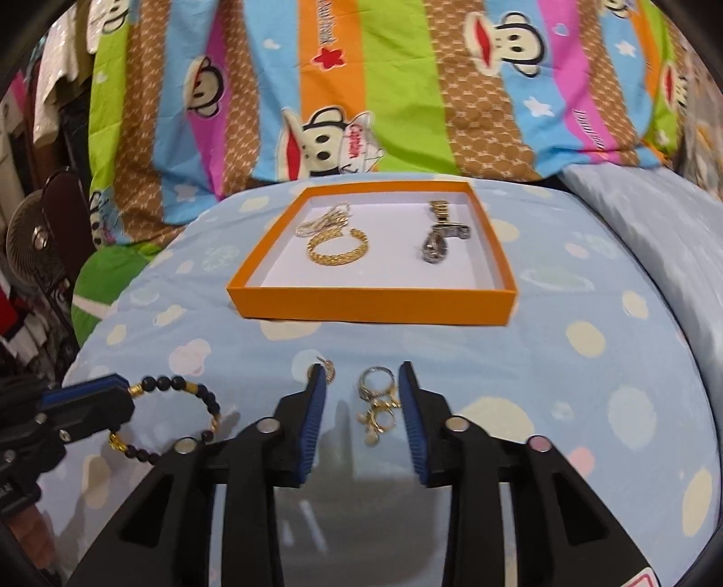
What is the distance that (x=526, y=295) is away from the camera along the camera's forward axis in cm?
19.5

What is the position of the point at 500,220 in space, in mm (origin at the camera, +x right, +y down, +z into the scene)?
(157, -96, 283)

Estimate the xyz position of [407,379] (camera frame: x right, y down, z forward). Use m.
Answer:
(0.017, 0.028, 0.102)

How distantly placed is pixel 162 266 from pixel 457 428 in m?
0.400

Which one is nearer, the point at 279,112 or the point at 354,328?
the point at 354,328

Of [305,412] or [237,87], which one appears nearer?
[305,412]

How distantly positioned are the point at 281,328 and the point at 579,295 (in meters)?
0.246

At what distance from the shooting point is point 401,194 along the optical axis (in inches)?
12.80

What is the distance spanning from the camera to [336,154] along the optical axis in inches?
18.09

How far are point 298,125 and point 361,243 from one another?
0.348 metres

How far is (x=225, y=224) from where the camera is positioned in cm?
36.1

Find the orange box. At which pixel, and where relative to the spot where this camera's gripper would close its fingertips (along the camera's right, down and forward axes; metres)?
[371,309], offset (0.004, -0.033, 0.056)

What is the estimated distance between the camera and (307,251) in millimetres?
277

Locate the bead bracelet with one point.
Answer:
(180, 412)

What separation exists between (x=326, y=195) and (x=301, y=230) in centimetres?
7.2

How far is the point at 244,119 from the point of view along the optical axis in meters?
0.512

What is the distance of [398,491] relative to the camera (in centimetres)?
11.4

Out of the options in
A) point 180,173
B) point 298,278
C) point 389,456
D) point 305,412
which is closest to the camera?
point 305,412

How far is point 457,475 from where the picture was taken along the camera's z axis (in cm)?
6.1
